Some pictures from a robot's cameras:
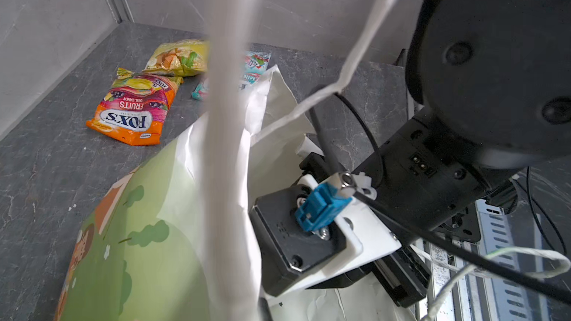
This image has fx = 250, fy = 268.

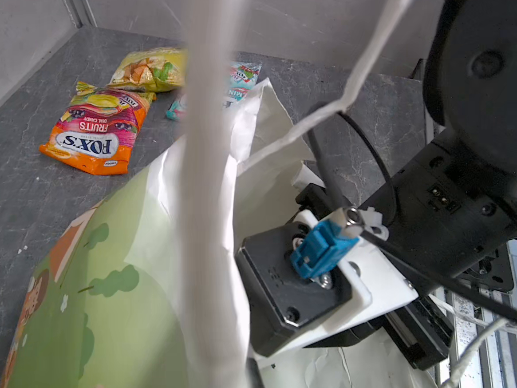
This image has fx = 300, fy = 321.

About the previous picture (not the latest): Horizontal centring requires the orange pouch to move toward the right.
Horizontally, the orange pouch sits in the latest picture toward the left.
